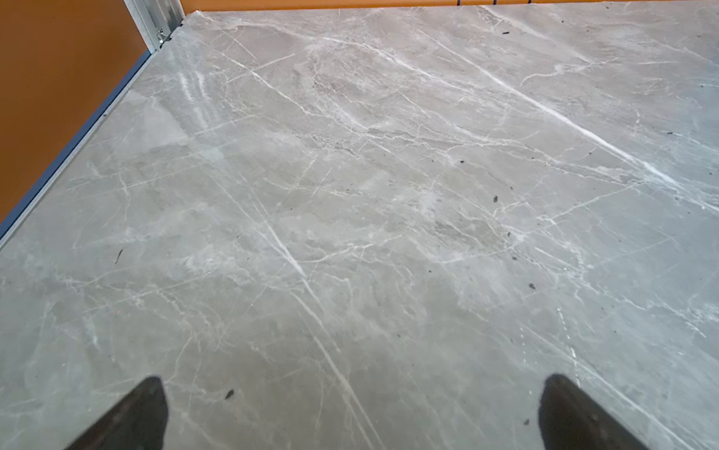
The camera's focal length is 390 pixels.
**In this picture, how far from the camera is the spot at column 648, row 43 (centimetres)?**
29.9

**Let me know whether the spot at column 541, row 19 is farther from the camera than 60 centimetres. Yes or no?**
no

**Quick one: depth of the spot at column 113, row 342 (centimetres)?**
19.6

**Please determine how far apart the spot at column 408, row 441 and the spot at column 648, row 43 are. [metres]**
0.334

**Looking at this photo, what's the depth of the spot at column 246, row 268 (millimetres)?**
213

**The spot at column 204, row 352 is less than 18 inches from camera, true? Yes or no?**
yes

